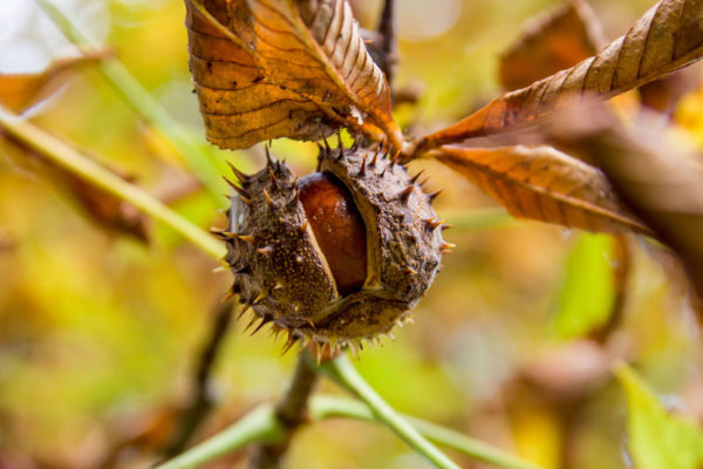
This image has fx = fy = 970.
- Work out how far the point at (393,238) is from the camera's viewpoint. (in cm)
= 21.6
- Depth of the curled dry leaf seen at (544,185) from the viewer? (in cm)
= 23.3
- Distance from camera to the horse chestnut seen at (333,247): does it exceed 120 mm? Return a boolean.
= True
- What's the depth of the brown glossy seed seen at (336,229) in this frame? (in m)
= 0.218
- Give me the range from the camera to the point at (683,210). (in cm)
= 22.8
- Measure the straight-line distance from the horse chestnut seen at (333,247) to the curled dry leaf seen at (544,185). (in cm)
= 5.5
